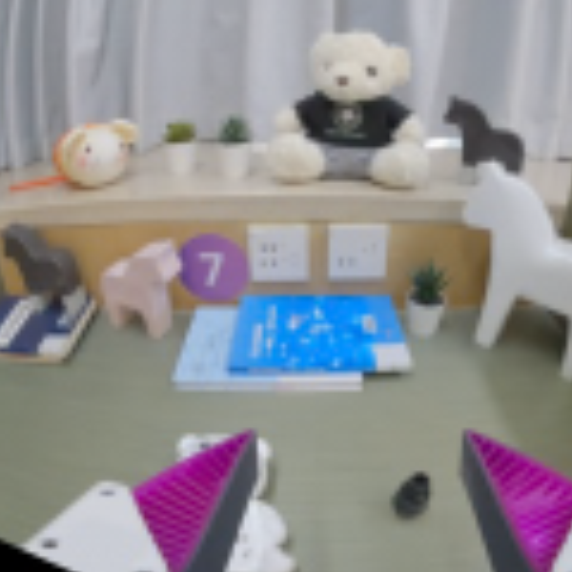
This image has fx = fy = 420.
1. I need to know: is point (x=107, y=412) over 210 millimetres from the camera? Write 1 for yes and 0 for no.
1
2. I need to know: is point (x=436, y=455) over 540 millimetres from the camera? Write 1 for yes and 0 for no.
0
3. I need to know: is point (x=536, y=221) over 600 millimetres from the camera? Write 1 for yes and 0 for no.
0
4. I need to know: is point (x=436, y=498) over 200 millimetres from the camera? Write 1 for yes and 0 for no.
1
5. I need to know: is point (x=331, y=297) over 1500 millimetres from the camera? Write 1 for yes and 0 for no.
0
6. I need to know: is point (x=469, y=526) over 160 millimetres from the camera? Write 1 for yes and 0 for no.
1
